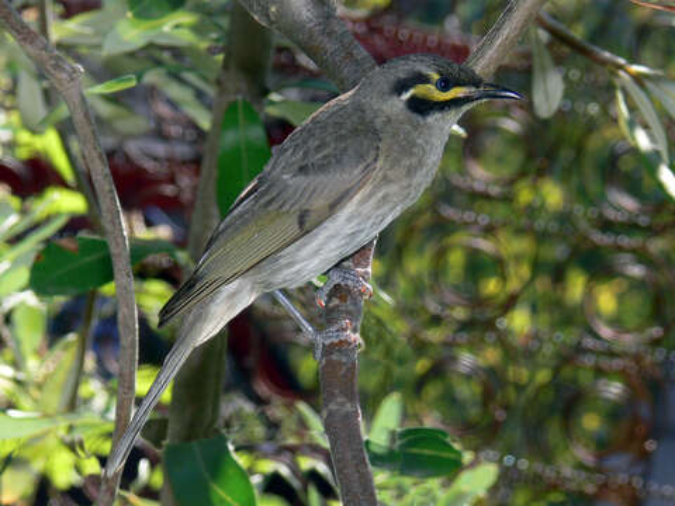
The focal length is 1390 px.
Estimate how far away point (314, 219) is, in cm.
39.8
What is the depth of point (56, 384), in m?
0.420
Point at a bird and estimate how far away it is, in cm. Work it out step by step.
Position in the image: (319, 198)
Opposite edges: (106, 468), (457, 63)
Apparent size = sqrt((457 - 106)^2 + (468 - 63)^2) = 536 px
Physical size ≈ 15.3 cm
Depth = focal length * physical size / apparent size = 1390 * 15.3 / 536 = 39.7 cm
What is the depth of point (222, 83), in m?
0.416
